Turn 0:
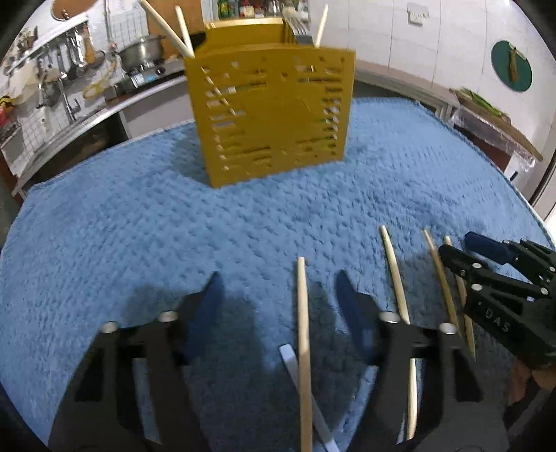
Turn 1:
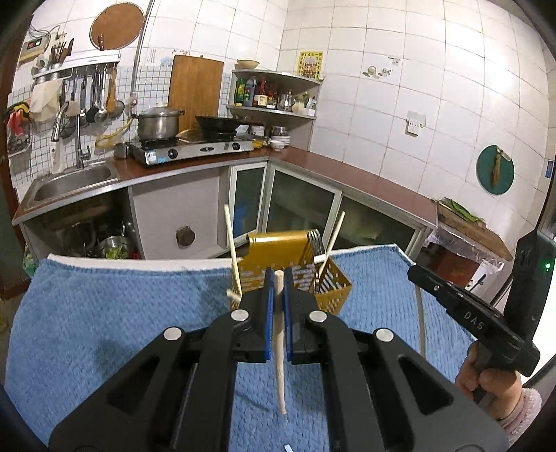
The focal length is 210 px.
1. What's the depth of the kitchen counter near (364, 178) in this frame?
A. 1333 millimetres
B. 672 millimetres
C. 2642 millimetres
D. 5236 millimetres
A.
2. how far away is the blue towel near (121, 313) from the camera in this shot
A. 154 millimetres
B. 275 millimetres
B.
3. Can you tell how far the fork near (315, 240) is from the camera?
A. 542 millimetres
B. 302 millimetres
B.
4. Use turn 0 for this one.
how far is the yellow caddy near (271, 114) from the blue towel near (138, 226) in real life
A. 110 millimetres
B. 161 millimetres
B.
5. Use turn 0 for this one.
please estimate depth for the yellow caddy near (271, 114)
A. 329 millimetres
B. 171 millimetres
B.
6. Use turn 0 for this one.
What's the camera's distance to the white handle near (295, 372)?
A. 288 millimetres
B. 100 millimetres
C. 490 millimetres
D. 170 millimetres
B.
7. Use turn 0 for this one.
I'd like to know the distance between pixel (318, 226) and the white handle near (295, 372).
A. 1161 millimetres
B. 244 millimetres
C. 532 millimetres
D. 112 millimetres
D.
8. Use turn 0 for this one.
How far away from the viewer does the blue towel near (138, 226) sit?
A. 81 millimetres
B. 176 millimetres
B.
